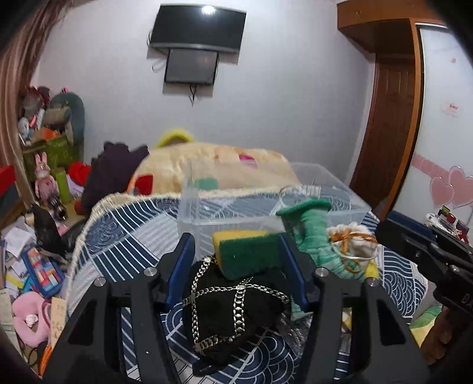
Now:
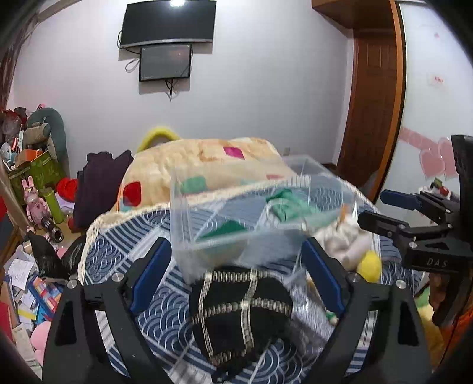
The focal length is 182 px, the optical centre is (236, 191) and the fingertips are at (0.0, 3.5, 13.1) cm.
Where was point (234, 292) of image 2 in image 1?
[232, 278]
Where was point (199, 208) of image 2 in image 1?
[209, 201]
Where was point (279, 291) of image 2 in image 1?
[278, 280]
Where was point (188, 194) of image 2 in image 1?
[199, 189]
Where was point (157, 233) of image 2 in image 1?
[164, 217]
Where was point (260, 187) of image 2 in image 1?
[270, 191]
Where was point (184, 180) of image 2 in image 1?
[197, 179]
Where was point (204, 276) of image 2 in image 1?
[203, 258]
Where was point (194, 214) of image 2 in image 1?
[203, 206]
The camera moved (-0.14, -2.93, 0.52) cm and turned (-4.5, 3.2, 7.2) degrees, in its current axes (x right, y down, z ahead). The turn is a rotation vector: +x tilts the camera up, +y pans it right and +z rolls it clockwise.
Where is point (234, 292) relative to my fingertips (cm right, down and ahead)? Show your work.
Match in image 1: (232, 278)
Lens distortion: too large to triangulate
Depth by eye ≈ 14.9 cm
Right of the camera ≈ -0.2 cm
Down from the camera ≈ 9.3 cm
From the fingertips = (right, down, depth) − fingertips = (-0.2, 9.3, 14.9) − (0.0, 3.5, 13.1) = (-0.2, 5.8, 1.8) cm
Between the fingers? no
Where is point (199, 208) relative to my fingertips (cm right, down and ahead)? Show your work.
Match in image 1: (209, 201)
Lens distortion: small
Corrected for the turn = (209, 201) rotated by (4.5, -3.2, -7.2) degrees = (199, 191)
Disparity in y = 191 − 208 = -17 px
Pixels from centre = 191 − 191 = 0 px
Depth = (focal length × move down − pixels from centre × move ahead) / disparity = (182 × (-2.93) − 0 × 0.52) / (-17) = (-533.26 − 0) / (-17) = -533.26 / (-17) = 31.4 cm
Right of the camera = (x − centre x) × depth / focal length = (199 − 236) × 31.4 / 182 = -6.4 cm
Down from the camera = (y − centre y) × depth / focal length = (208 − 191) × 31.4 / 182 = 2.9 cm
From the fingertips = (right, down, depth) − fingertips = (-6.4, 2.9, 31.4) − (0.0, 3.5, 13.1) = (-6.4, -0.6, 18.3) cm
Between the fingers? no
